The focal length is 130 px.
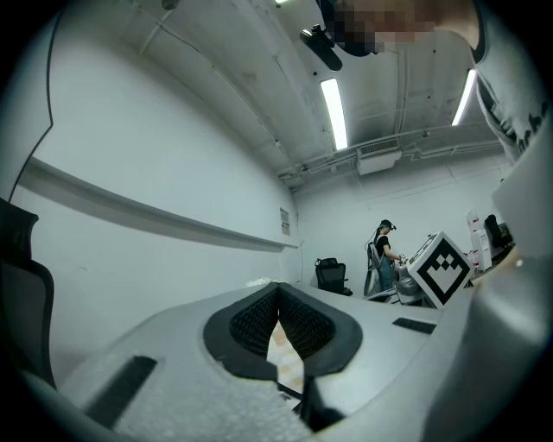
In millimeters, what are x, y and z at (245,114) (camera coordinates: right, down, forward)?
(-451, -1563, 1607)

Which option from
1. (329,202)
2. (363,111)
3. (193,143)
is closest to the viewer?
(193,143)

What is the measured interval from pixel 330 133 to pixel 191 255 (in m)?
2.774

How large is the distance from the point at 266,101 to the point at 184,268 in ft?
7.930

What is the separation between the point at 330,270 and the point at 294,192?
2298mm

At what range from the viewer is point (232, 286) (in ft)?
4.412

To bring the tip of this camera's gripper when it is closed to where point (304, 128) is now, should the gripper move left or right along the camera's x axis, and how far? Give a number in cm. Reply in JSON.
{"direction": "right", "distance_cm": 51.5}

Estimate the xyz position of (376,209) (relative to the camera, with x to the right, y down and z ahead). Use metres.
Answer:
(2.222, -0.207, 2.461)

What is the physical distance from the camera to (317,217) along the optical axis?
10.104ft

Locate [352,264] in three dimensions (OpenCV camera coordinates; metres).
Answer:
(1.629, 0.976, 2.434)

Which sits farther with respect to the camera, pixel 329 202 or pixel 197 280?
pixel 329 202

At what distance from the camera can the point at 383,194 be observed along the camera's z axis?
244.6 centimetres

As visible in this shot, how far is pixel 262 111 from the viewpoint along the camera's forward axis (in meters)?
1.719

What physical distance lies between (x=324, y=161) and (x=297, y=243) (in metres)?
2.030

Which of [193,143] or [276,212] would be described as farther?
[276,212]

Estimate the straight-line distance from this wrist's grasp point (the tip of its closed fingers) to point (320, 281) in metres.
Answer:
2.223

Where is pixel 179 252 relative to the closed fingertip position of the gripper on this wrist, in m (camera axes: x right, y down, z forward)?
(-0.841, 0.239, 0.840)

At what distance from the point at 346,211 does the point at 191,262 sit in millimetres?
3021

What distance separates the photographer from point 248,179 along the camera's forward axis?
1878 mm

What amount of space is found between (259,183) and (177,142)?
1370 millimetres

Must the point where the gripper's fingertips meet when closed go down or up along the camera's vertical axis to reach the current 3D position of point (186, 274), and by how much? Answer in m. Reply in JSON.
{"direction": "down", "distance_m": 0.439}

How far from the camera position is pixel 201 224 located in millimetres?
1141

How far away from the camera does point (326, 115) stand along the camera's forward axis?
1.724 metres

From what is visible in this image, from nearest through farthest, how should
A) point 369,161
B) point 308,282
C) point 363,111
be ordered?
1. point 363,111
2. point 369,161
3. point 308,282

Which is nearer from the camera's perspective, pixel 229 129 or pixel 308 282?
pixel 229 129

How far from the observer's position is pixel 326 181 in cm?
320.0

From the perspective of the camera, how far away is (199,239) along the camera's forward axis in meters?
1.159
